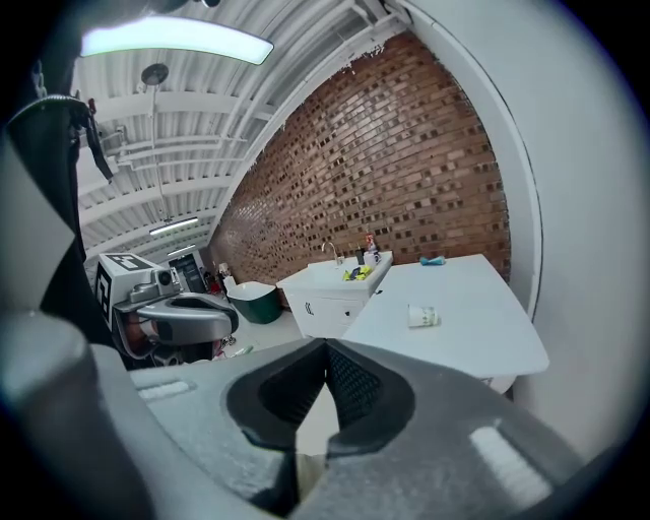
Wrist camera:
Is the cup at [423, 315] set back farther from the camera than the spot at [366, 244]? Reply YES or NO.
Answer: NO
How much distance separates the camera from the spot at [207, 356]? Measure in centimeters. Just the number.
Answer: 14.0
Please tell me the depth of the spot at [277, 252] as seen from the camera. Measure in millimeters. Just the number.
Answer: 2194
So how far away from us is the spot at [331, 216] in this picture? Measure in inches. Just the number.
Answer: 55.6
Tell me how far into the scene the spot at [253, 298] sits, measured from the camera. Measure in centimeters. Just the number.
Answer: 243.4
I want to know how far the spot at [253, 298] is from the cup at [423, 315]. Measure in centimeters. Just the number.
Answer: 258.3
